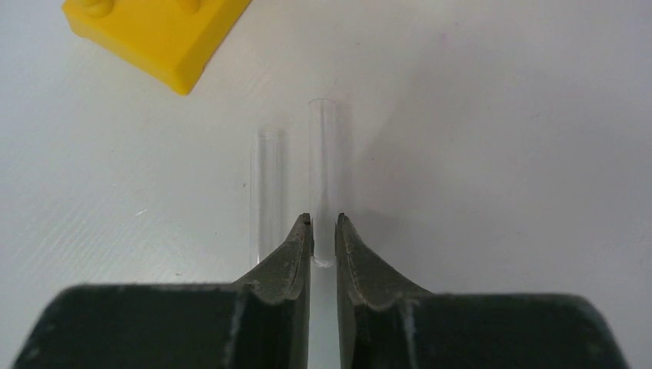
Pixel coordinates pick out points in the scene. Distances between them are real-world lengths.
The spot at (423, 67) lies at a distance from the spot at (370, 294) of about 5.5 in.
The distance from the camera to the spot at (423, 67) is 6.8 in.
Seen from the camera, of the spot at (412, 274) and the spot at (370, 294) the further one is the spot at (412, 274).
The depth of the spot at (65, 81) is 7.0 in.
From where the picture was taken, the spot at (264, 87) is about 6.8 in away.
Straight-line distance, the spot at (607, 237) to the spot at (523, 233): 1.5 in.
